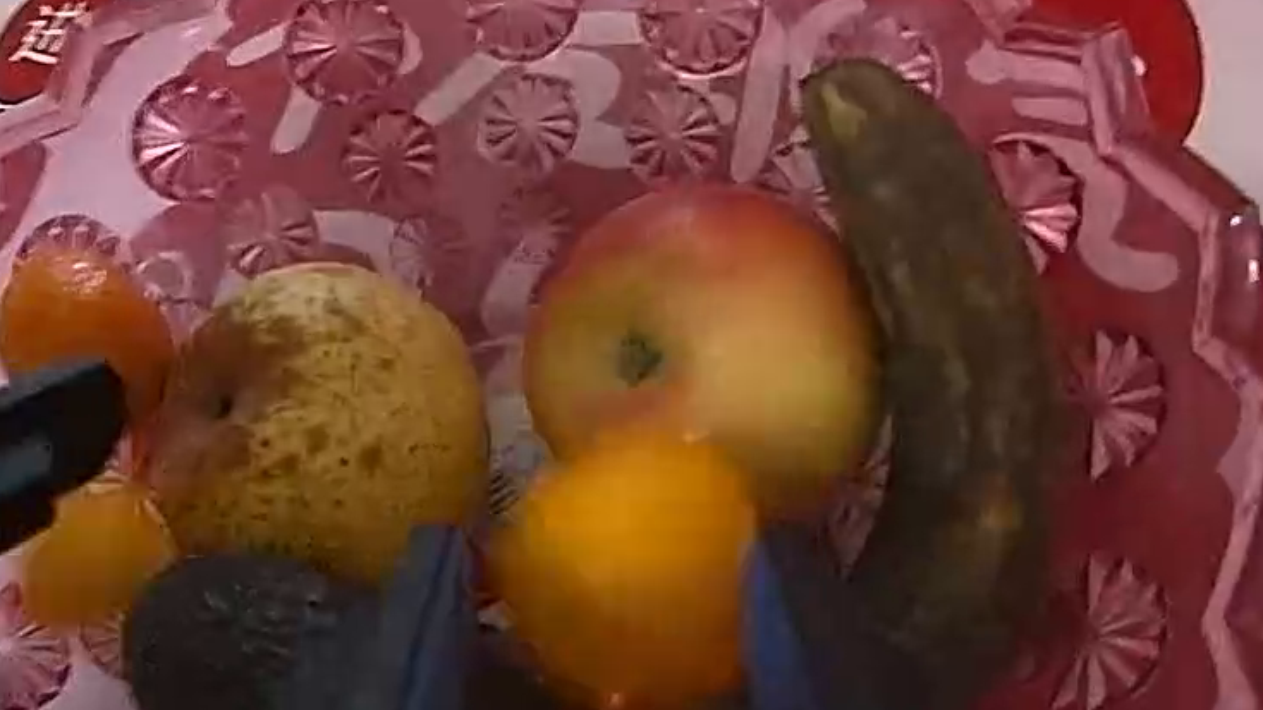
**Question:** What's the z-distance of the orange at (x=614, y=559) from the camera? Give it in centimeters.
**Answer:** about 15.0 cm

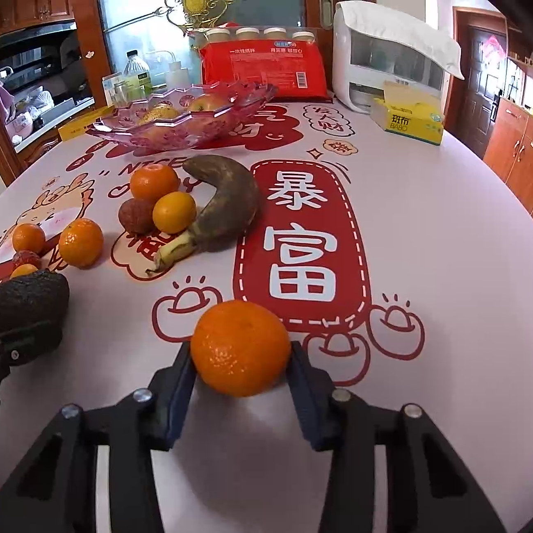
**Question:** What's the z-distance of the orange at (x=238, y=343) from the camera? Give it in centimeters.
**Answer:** about 9.9 cm

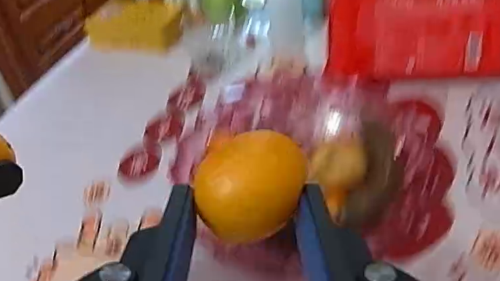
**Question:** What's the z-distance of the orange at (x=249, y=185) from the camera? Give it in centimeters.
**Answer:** about 11.2 cm

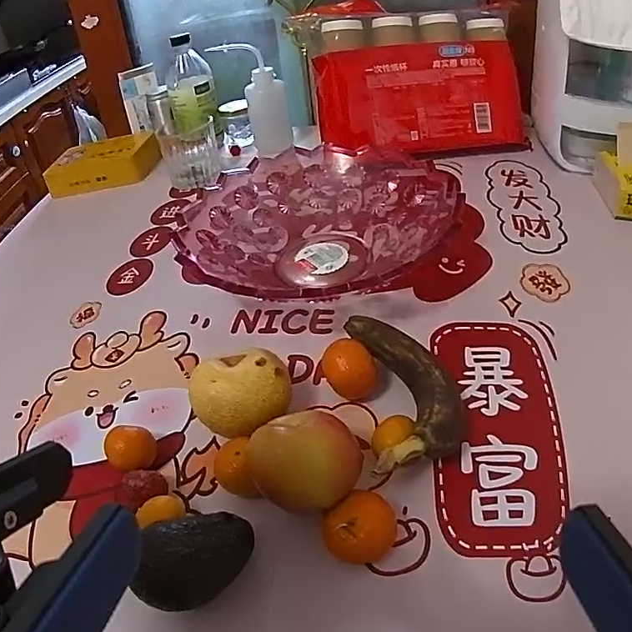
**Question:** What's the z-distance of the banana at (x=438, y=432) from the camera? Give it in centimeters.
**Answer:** about 31.7 cm

